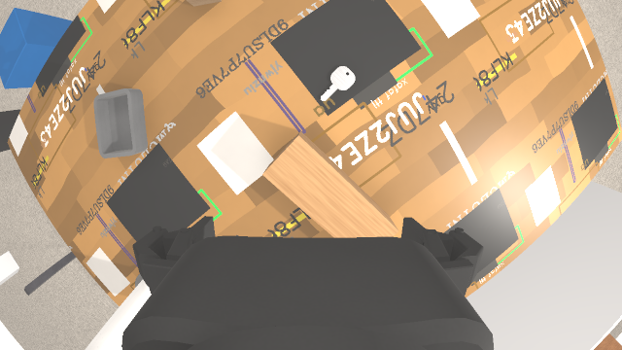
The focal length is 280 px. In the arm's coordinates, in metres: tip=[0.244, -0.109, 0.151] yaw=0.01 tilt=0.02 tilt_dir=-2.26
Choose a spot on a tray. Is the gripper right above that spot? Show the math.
Tray: pixel (119, 123)
Where the gripper would land: (310, 162)
Offset right in the image ≈ -0.287 m
Offset up in the image ≈ 0.050 m
Image right, in the arm's axes = (cos(yaw), sin(yaw)) = (cos(0.01), sin(0.01)) = (1.000, 0.010)
Image up, in the arm's axes = (-sin(yaw), cos(yaw)) = (-0.010, 1.000)
Move = offset right × image right + offset up × image up = -0.287 × (1.000, 0.010) + 0.050 × (-0.010, 1.000) = (-0.287, 0.047) m
Target = tip + move = (0.244, -0.109) + (-0.287, 0.047) = (-0.043, -0.062) m
Length of the move = √((-0.287)² + 0.047²) = 0.291 m
Lined up (within 0.02 m)? 0.291 ≥ 0.02, so no
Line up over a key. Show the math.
Key: pixel (339, 81)
Where the gripper would land: (310, 162)
Offset right in the image ≈ 0.036 m
Offset up in the image ≈ 0.095 m
Image right, in the arm's axes = (cos(yaw), sin(yaw)) = (cos(0.01), sin(0.01)) = (1.000, 0.010)
Image up, in the arm's axes = (-sin(yaw), cos(yaw)) = (-0.010, 1.000)
Move = offset right × image right + offset up × image up = 0.036 × (1.000, 0.010) + 0.095 × (-0.010, 1.000) = (0.035, 0.095) m
Target = tip + move = (0.244, -0.109) + (0.035, 0.095) = (0.279, -0.014) m
Length of the move = √(0.035² + 0.095²) = 0.101 m
Lined up to begin with (within 0.02 m)? 0.101 ≥ 0.02, so no
